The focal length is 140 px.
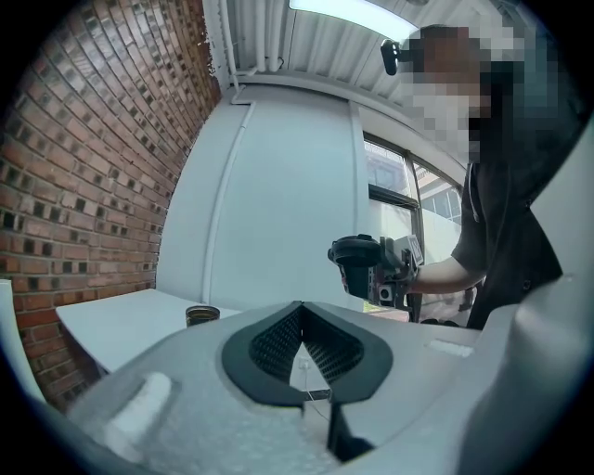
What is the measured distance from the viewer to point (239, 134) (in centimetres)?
85.1

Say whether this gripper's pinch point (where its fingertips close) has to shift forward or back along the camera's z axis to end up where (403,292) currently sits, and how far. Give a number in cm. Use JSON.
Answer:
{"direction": "forward", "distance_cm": 10.0}

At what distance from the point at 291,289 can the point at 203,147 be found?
1.171 metres

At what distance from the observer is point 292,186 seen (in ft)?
2.802

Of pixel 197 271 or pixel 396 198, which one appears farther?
pixel 396 198

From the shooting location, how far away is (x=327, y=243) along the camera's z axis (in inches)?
32.76

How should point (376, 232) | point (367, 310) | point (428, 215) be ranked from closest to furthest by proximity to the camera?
point (367, 310)
point (376, 232)
point (428, 215)

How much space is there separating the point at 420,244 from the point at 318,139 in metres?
1.489

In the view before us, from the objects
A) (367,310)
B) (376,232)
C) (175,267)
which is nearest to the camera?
(175,267)

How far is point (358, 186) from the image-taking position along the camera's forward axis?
0.918 metres

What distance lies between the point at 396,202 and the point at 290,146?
1212 millimetres

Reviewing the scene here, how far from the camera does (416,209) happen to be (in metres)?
1.337

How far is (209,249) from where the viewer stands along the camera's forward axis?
0.720m

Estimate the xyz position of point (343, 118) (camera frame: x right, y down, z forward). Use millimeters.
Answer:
(411, -1078, 1036)

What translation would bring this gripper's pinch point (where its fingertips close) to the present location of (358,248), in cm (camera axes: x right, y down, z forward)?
(7.9, -3.4, 8.4)

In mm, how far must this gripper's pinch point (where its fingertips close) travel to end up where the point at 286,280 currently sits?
692

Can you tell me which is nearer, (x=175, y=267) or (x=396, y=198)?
(x=175, y=267)

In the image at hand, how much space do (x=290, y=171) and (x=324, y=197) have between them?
0.926 feet

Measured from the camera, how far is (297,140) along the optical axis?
91.6 cm

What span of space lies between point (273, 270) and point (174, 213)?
2.440 ft

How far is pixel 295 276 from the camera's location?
777mm

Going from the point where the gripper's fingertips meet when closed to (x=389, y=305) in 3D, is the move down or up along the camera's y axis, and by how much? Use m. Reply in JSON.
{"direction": "down", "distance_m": 0.072}

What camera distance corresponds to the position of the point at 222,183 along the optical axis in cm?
78.8

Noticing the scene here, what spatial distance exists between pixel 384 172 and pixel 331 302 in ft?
4.938

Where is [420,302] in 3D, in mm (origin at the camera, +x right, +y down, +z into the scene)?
(1295, 724, 1124)

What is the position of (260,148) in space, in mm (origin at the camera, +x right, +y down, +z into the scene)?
(-268, -599, 863)

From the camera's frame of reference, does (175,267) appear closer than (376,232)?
Yes
